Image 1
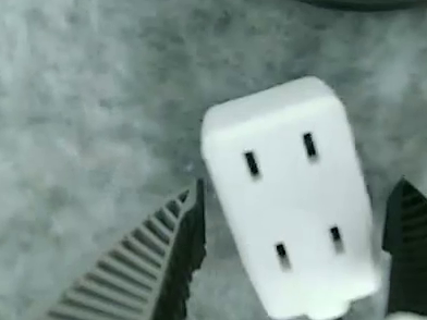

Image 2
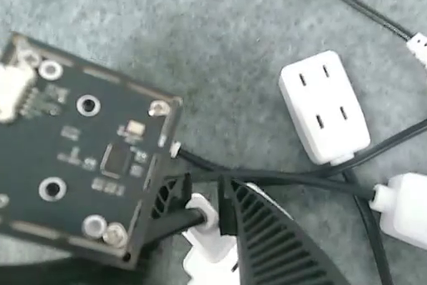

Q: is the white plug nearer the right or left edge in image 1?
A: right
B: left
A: A
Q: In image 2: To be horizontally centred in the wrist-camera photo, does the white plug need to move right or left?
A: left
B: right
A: A
